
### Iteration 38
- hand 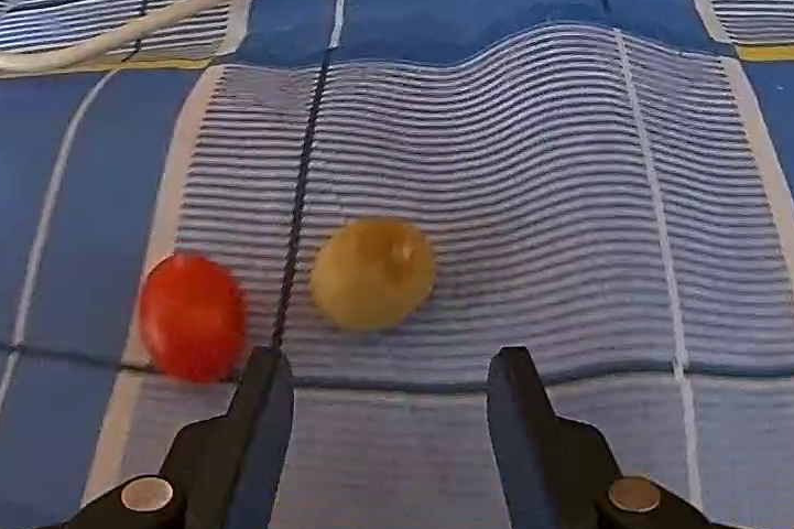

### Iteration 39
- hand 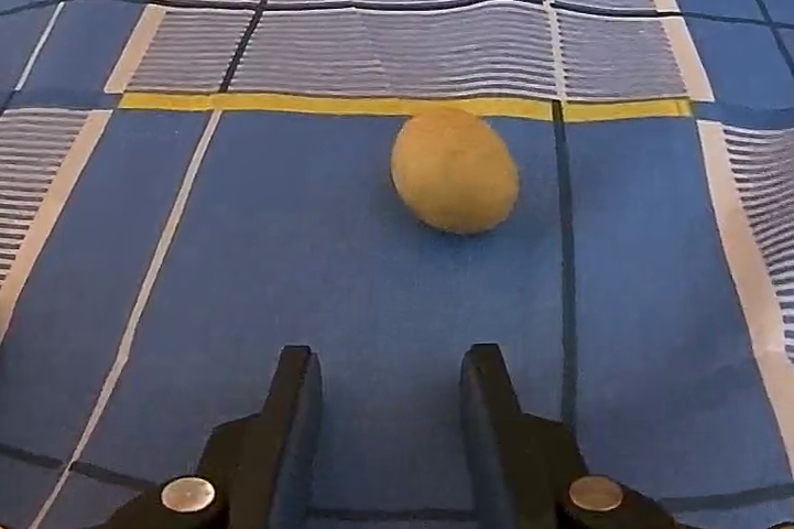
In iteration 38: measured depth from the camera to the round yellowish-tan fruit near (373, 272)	6 inches
